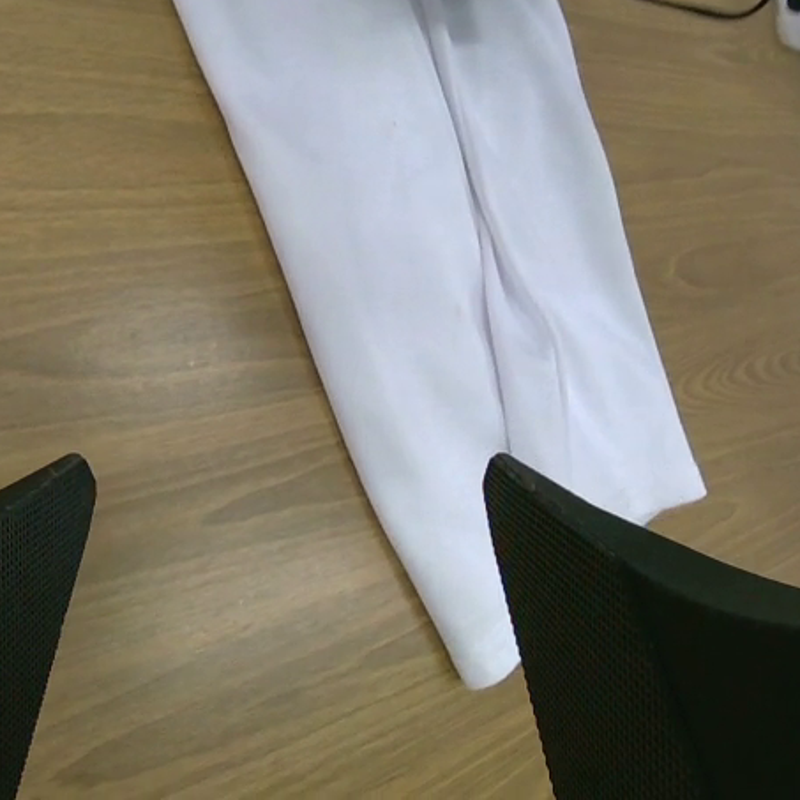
To be level with the white cloth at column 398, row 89, the gripper must still advance 22.0 centimetres.
Relative to the end effector, the white cloth falls on the right.
